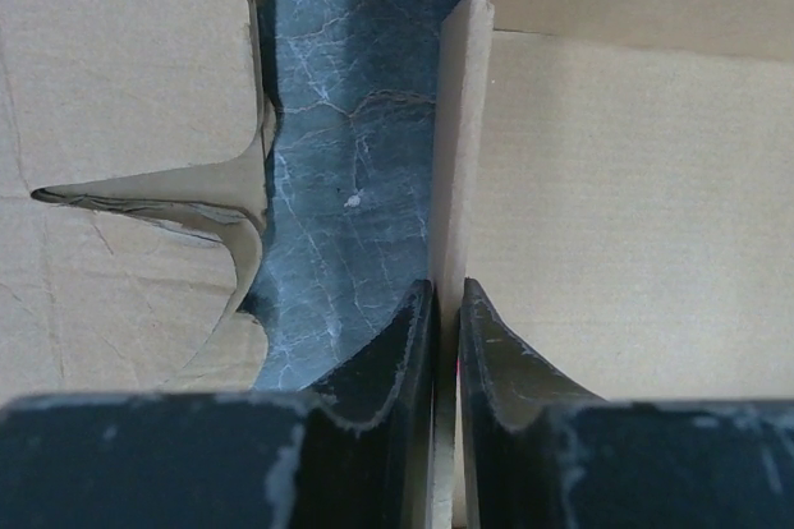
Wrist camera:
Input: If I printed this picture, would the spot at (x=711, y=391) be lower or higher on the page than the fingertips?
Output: Lower
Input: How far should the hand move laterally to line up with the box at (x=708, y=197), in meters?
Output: Right by 0.091 meters
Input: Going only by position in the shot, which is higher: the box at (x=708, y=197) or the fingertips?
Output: The box at (x=708, y=197)
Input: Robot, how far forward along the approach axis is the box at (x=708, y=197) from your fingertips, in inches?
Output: 1.9 inches
